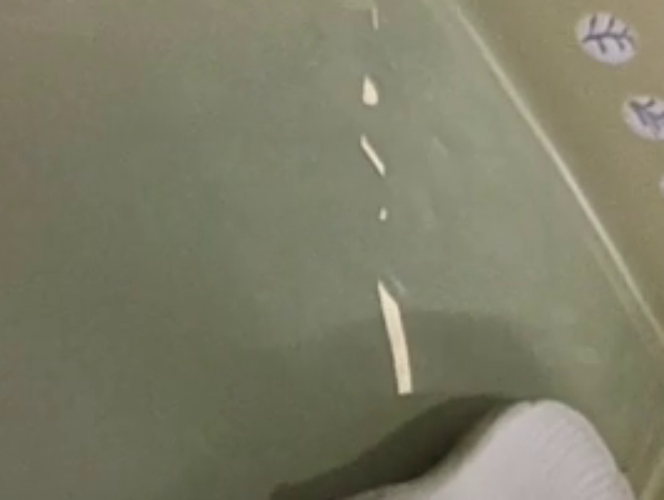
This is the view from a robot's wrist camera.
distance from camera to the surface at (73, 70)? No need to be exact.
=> The depth is 89 millimeters.
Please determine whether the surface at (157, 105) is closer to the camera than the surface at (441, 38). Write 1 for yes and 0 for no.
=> 1
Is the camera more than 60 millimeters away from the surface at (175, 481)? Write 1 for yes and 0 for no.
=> 1
